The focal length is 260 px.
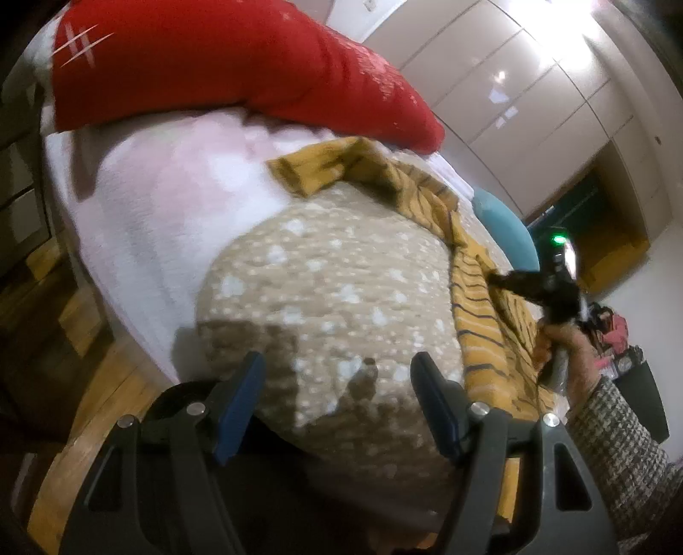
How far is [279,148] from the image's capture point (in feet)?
0.78

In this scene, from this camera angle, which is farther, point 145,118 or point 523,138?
point 523,138

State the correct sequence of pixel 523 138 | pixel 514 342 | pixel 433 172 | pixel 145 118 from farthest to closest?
pixel 523 138
pixel 433 172
pixel 514 342
pixel 145 118

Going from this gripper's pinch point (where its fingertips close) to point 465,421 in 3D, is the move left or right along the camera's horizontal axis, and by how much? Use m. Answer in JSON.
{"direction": "right", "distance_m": 0.040}

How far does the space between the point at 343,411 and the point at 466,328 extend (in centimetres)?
15.0

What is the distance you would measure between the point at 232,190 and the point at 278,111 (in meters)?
0.17

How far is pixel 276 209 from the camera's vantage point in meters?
0.16

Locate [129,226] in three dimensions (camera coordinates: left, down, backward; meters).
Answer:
(0.143, -0.040, -0.135)

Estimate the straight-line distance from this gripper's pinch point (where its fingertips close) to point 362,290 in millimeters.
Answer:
53

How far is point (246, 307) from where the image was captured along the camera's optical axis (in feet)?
0.44

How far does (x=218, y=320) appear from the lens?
0.439 feet

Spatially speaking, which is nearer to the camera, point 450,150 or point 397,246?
point 397,246

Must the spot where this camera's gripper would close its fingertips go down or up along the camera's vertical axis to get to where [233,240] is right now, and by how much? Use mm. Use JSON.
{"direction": "up", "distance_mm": 60}

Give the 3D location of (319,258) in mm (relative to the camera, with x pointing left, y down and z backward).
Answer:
(12, -16, -162)

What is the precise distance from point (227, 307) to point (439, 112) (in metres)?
2.38

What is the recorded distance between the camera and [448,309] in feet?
0.81

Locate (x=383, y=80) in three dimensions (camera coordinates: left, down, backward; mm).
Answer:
(-69, -319, -316)

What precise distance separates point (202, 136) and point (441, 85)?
234.7 centimetres

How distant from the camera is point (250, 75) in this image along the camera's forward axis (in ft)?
0.54

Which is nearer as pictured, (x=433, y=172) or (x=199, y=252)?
(x=199, y=252)

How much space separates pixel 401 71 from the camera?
1654 mm

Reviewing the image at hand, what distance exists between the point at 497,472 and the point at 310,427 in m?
0.12

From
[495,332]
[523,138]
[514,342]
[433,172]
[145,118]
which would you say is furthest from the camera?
[523,138]

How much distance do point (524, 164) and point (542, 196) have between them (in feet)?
1.17

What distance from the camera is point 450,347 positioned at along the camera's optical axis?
0.658 ft

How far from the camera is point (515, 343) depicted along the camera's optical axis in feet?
1.14

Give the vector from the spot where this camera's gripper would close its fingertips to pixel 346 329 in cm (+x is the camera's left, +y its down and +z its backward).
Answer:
(-0.5, -0.8, -2.3)
